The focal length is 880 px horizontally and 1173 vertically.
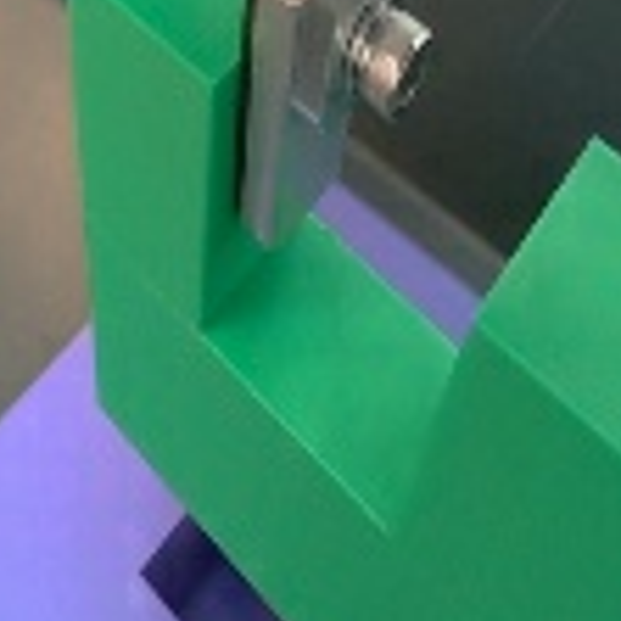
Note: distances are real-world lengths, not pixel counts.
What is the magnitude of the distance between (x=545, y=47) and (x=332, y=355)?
0.685 feet

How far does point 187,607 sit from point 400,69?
0.210m

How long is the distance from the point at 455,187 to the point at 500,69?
2.07 inches

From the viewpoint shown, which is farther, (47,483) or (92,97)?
(47,483)

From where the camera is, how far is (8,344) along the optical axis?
353mm

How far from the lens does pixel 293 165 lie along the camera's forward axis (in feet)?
0.442

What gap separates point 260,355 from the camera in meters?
0.160

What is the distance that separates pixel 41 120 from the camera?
1.349 feet

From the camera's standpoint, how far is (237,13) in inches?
5.04

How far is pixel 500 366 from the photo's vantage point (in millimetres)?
113

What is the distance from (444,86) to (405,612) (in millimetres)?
246

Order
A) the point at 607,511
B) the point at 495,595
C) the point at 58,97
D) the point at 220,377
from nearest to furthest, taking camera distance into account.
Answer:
the point at 607,511 < the point at 495,595 < the point at 220,377 < the point at 58,97

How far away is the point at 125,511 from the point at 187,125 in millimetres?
156

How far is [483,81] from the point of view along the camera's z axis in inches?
14.31

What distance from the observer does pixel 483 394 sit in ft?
0.385

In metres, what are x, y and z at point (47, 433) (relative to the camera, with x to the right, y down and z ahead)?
(-0.085, 0.030, 0.275)

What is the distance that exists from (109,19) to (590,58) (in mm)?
239

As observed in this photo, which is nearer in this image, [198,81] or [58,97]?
[198,81]

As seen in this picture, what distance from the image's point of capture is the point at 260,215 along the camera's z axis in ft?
0.458

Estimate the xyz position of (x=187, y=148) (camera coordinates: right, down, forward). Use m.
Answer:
(-0.019, -0.019, 0.133)

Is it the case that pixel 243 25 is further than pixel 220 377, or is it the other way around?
pixel 220 377

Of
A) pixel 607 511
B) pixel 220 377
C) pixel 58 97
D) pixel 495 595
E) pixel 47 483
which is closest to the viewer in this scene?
pixel 607 511

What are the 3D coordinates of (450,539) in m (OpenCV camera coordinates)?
(0.021, 0.026, 0.139)
